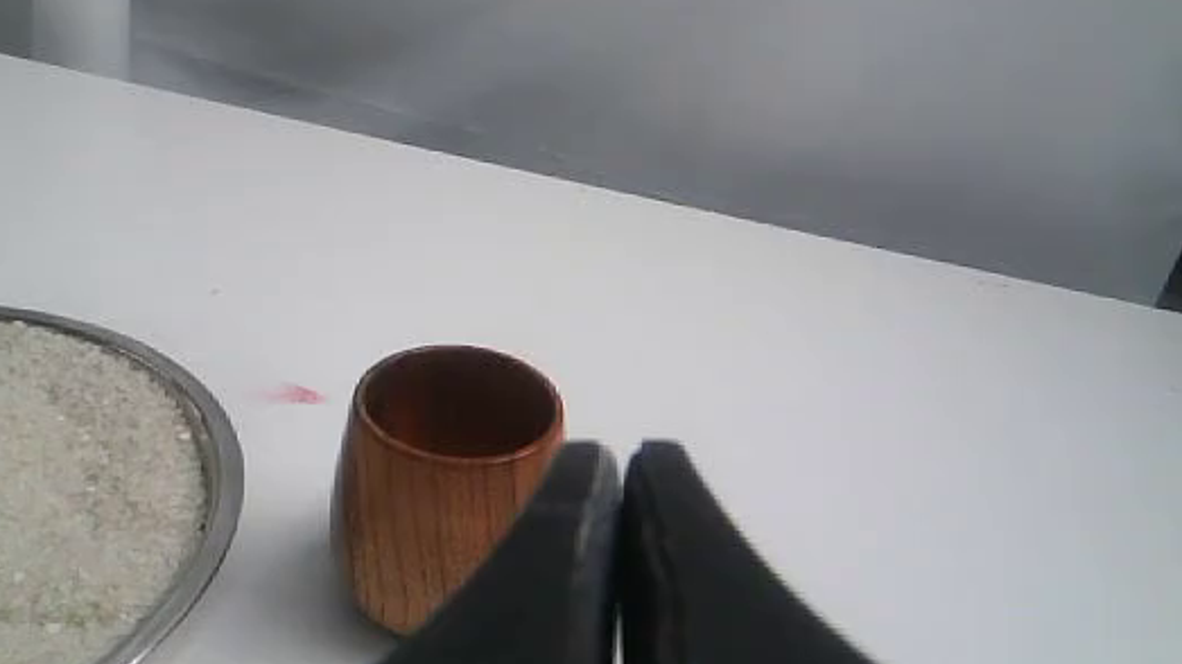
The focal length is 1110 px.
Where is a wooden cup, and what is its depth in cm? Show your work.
Position in the image: (412, 509)
Edges: (351, 584), (501, 353)
Size in pixels = sqrt((501 - 351)^2 + (584 - 353)^2) = 275 px
Actual size: about 8.8 cm
Depth = focal length * actual size / size in pixels = 1110 * 8.8 / 275 = 35.5 cm
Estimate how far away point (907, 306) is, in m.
0.65
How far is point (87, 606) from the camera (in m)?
0.32
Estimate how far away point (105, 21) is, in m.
0.82
